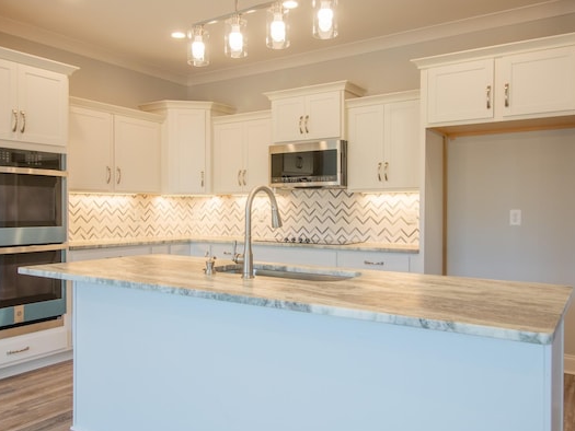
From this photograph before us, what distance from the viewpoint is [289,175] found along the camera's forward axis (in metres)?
4.71

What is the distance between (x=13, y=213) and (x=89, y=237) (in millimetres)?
1266

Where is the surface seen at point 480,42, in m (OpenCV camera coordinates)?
(1.56, -1.40, 4.24)

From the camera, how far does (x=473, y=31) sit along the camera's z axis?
4.25 metres

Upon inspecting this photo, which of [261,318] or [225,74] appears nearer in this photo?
[261,318]

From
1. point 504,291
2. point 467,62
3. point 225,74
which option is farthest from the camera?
point 225,74

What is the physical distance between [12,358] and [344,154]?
305 centimetres

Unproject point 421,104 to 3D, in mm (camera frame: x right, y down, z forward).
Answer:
(999, -833, 3907)

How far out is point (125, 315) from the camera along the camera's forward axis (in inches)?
98.3

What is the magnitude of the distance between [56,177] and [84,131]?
2.28 feet

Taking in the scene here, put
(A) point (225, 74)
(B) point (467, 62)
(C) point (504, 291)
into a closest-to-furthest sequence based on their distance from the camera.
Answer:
1. (C) point (504, 291)
2. (B) point (467, 62)
3. (A) point (225, 74)

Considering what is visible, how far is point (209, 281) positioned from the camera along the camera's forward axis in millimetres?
2088

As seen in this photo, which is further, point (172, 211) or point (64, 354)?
point (172, 211)

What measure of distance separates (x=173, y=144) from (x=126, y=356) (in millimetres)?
3056

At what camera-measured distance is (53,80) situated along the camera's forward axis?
3.82 m

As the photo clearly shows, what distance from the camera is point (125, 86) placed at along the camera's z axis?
5.19m

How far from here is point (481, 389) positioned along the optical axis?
1581mm

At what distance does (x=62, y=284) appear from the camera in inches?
154

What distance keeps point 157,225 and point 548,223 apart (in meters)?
3.71

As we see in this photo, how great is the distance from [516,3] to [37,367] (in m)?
4.50

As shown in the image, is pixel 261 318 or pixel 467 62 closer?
pixel 261 318

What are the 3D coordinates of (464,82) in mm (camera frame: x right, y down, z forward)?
(1259, -946, 3719)

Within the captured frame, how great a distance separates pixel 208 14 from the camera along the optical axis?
13.2ft
